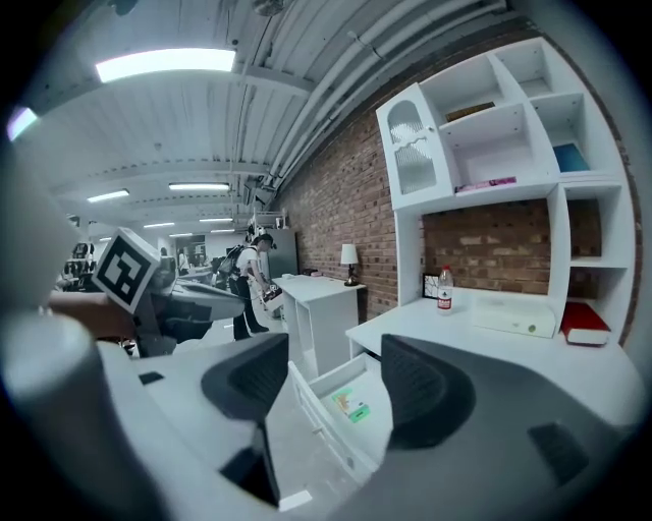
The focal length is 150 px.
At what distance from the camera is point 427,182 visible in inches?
22.07

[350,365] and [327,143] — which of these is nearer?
[350,365]

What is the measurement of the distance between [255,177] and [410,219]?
3.649m

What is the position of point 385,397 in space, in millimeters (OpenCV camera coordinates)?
(197, 493, 420)

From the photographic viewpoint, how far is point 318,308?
113.0 cm

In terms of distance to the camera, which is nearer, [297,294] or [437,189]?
[437,189]

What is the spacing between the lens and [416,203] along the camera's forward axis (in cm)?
61.9

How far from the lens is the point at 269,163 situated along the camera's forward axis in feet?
8.865

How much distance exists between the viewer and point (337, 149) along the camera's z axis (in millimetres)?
1527

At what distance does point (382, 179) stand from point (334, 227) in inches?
29.81

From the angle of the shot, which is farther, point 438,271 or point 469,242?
point 438,271

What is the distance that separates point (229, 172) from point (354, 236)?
8.971 feet

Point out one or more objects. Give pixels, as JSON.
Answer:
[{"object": "drawer", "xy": [324, 408]}]

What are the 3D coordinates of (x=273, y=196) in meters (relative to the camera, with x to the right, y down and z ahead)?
(-1.405, -1.551, 3.538)

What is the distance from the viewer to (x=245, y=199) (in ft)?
12.332

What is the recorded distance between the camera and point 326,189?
70.27 inches

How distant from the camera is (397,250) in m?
0.742

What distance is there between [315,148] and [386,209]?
158.7cm
